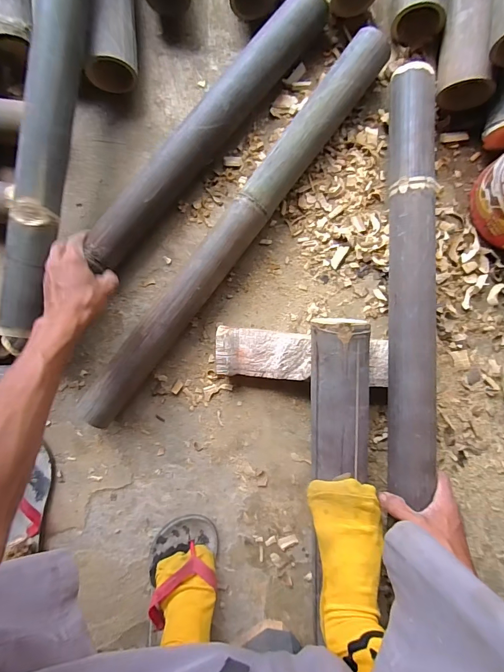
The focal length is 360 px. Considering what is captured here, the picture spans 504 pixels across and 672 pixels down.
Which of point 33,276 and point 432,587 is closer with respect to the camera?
point 432,587

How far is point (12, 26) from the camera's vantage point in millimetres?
486

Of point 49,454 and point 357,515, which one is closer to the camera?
point 357,515

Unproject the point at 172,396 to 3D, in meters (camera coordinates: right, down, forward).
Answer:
(-0.124, 0.096, 0.566)

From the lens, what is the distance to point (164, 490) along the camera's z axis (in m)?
0.565

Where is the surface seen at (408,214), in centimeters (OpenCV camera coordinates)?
(20.4, -15.8, 47.6)

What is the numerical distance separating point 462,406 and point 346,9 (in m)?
0.589

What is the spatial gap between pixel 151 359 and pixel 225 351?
11.3 centimetres

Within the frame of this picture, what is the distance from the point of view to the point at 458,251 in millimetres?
541

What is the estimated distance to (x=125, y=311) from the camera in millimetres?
570

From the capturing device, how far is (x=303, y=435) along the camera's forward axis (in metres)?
0.556

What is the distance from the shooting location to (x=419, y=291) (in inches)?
18.17

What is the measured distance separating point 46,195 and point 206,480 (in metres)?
0.457

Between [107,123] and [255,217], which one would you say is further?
[107,123]

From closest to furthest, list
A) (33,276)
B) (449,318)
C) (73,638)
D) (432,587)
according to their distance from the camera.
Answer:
(432,587) → (73,638) → (33,276) → (449,318)

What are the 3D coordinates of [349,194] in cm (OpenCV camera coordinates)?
(14.5, -21.1, 54.7)

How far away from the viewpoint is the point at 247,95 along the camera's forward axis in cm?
50.8

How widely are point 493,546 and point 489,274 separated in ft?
1.308

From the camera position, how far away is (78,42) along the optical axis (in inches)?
18.32

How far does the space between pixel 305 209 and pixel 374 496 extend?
407mm

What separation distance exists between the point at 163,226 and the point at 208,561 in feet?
1.660

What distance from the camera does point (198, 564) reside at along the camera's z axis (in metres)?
0.526

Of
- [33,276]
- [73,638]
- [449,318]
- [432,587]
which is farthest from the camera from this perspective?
[449,318]
